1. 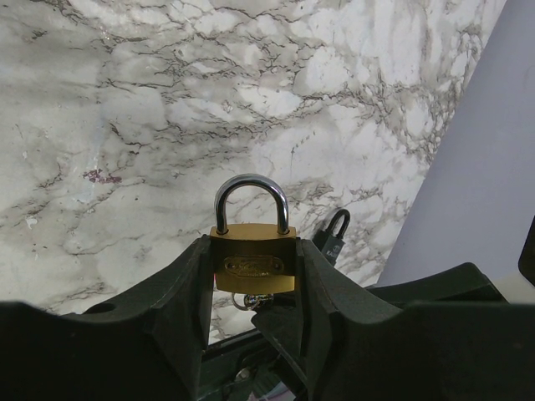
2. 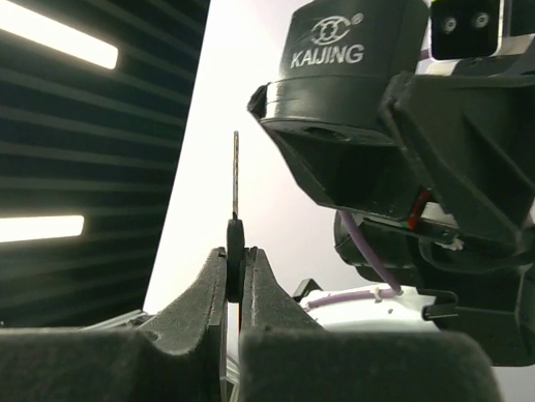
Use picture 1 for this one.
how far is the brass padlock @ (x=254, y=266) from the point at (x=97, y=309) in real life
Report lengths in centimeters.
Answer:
The estimated distance from the brass padlock @ (x=254, y=266) to the point at (x=97, y=309) is 7 cm.
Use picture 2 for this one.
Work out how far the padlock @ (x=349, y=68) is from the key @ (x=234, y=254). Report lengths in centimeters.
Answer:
Measured in 3D, the distance from the padlock @ (x=349, y=68) to the key @ (x=234, y=254) is 7 cm.
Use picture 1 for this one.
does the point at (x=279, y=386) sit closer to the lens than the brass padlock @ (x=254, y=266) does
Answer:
no
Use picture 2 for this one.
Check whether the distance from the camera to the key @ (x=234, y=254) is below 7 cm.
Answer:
no
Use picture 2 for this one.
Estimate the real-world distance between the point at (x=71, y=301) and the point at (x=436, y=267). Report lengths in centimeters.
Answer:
From the point at (x=71, y=301) to the point at (x=436, y=267) it is 255 cm.
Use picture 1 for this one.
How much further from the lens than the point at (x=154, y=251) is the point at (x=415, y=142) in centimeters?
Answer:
How much farther the point at (x=415, y=142) is than the point at (x=154, y=251) from the camera: 25 cm.
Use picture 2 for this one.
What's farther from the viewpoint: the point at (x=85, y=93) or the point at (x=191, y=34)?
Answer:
Of the point at (x=85, y=93) and the point at (x=191, y=34), the camera is farther from the point at (x=191, y=34).
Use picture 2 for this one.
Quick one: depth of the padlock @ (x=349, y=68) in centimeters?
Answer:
From the look of it, the padlock @ (x=349, y=68) is 13 cm from the camera.
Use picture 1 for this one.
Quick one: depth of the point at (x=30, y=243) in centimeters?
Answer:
Looking through the camera, the point at (x=30, y=243) is about 21 cm away.
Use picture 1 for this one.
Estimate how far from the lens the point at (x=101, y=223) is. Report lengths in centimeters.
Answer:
The point at (x=101, y=223) has a depth from the camera of 24 cm.
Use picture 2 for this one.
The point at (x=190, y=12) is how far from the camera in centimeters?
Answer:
The image puts the point at (x=190, y=12) at a depth of 266 cm.
